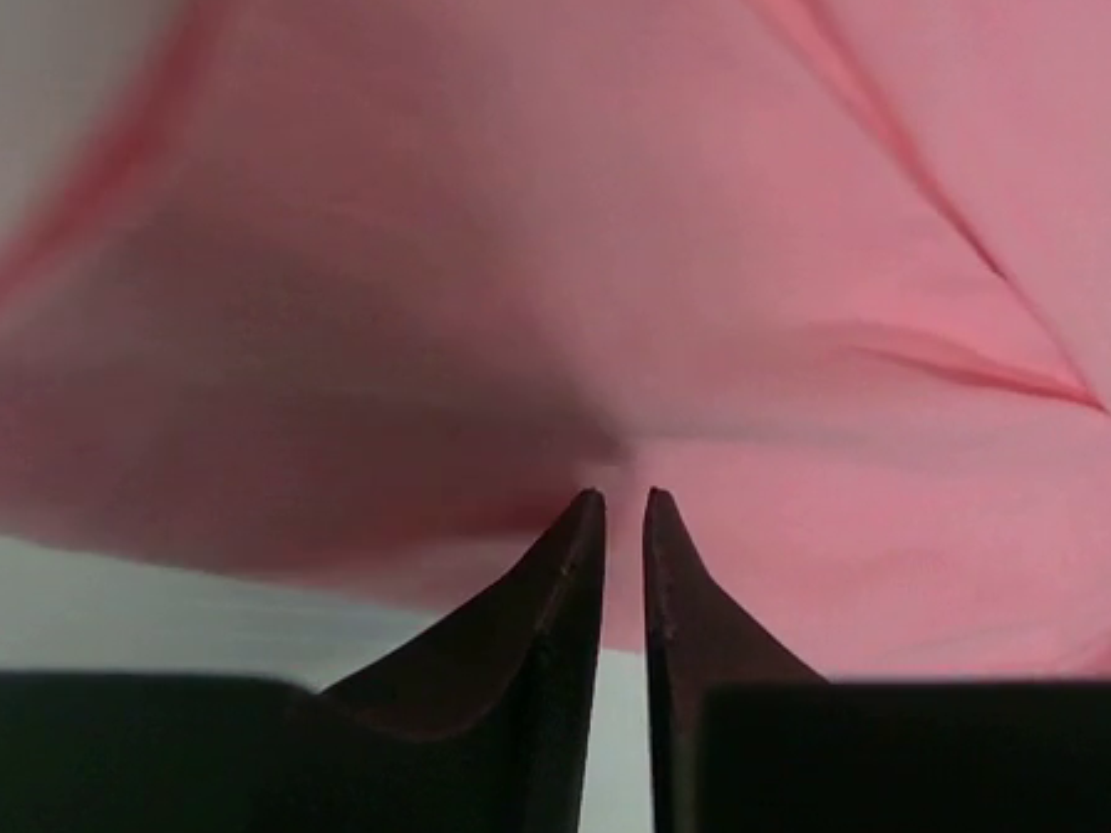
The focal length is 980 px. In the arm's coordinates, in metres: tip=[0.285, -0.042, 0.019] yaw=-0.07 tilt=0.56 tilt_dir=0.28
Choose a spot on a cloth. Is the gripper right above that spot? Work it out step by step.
Cloth: at (933, 182)
Where the gripper would land: (583, 455)
Error right in the image ~ 0.065 m
Error up in the image ~ 0.033 m
Image right, in the arm's axes = (cos(yaw), sin(yaw)) = (cos(-0.07), sin(-0.07)) = (0.998, -0.070)
Image up, in the arm's axes = (-sin(yaw), cos(yaw)) = (0.070, 0.998)
Move = error right * image right + error up * image up = 0.065 * (0.998, -0.070) + 0.033 * (0.070, 0.998) = (0.067, 0.028) m
Target = tip + move = (0.285, -0.042) + (0.067, 0.028) = (0.352, -0.014) m
Distance to move = sqrt(0.067**2 + 0.028**2) = 0.073 m
Lined up (within 0.02 m)? 0.073 >= 0.02, so no
